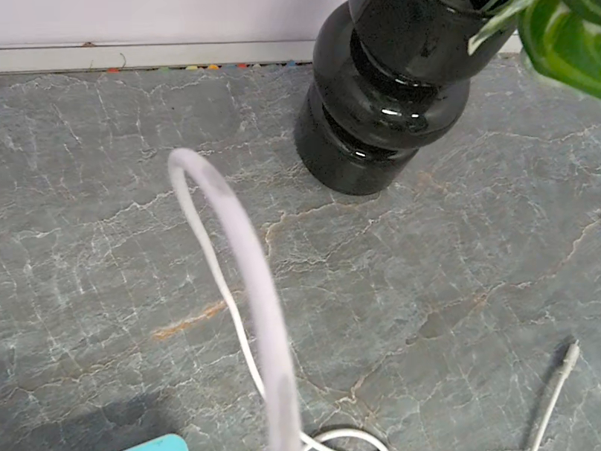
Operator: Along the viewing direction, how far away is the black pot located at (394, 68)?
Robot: 27.6 cm
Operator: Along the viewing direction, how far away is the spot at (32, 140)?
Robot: 34.6 cm
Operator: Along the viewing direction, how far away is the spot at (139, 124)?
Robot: 37.0 cm
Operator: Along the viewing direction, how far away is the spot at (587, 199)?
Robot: 44.7 cm
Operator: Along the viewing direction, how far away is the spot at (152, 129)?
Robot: 37.1 cm
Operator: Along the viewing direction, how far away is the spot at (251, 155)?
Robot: 38.3 cm
